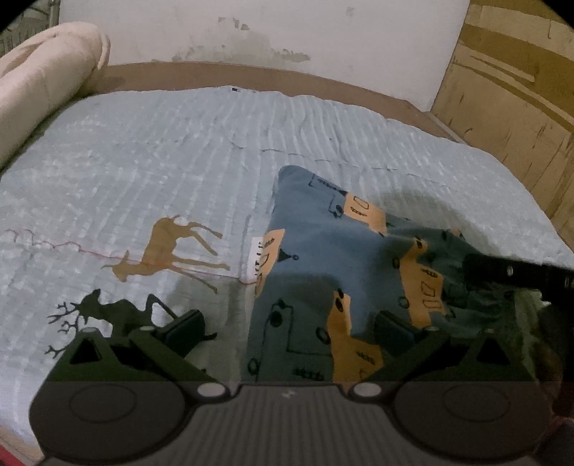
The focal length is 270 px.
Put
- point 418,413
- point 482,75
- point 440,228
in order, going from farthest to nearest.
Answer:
point 482,75 → point 440,228 → point 418,413

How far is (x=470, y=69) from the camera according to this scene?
853 millimetres

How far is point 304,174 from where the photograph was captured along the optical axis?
0.235 m

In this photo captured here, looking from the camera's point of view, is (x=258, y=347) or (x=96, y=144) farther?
(x=96, y=144)

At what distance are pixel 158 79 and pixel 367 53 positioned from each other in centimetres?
99.4

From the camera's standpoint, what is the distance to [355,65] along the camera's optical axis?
1.095 meters

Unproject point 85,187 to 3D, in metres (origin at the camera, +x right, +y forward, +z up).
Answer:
(-0.221, 0.220, 0.066)

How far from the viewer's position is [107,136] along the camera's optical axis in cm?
30.5

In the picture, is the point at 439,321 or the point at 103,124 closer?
the point at 439,321

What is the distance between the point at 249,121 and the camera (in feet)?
1.279

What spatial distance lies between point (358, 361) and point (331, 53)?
4.583 feet

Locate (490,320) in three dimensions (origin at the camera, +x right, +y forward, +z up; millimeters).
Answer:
(164, 166, -59)

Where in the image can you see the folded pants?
(344,272)

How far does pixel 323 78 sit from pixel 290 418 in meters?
1.403

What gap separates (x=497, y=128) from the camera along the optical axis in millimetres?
770

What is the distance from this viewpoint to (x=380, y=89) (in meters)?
1.188

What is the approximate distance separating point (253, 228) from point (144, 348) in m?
0.154

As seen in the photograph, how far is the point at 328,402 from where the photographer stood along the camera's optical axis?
0.054 m
